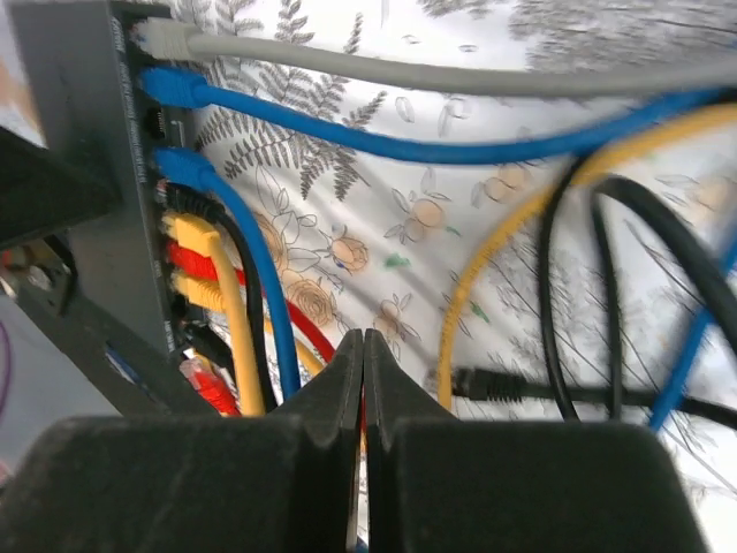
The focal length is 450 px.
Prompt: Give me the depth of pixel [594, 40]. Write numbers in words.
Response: Fourteen centimetres.

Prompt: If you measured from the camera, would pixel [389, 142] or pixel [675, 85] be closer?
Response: Pixel [675, 85].

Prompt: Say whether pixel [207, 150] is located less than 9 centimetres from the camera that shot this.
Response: Nope.

